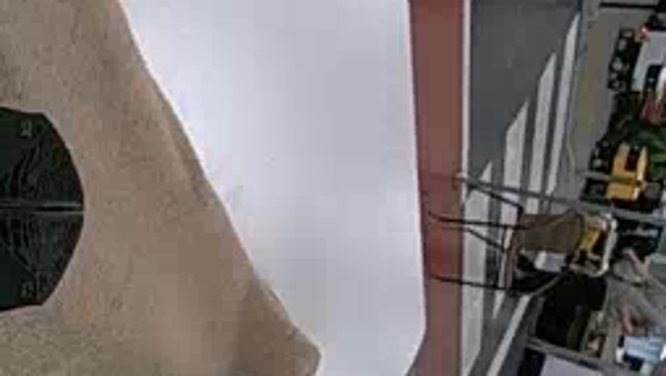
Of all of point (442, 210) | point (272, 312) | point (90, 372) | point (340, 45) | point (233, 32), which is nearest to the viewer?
point (90, 372)

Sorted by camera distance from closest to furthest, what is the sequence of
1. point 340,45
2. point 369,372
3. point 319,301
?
1. point 340,45
2. point 319,301
3. point 369,372

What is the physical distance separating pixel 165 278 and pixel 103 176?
78mm

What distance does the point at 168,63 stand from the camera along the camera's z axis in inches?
12.10

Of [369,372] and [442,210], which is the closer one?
[369,372]

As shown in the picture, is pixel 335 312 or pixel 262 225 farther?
pixel 335 312

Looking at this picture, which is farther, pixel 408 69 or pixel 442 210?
pixel 442 210

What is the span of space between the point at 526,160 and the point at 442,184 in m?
2.156

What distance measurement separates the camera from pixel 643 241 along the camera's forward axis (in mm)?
8949

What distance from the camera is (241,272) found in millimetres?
371

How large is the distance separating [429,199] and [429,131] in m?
0.442

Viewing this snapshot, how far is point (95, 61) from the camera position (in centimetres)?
25.0

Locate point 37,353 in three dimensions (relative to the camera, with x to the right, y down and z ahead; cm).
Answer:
(-14.0, 7.9, 25.2)

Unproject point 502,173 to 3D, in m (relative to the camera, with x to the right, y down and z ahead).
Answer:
(1.346, -0.110, 4.719)

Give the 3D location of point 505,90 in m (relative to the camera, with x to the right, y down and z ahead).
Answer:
(1.219, -0.697, 4.231)

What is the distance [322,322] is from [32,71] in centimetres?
38.6

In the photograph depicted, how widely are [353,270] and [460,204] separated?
3.412 metres

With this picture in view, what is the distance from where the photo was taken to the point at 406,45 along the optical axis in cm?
58.0

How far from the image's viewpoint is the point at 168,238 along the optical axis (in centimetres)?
31.3

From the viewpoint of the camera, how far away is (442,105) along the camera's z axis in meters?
3.233

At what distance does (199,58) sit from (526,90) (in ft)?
15.712

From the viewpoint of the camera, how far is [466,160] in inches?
149.38

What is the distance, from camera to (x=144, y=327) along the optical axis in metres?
0.308
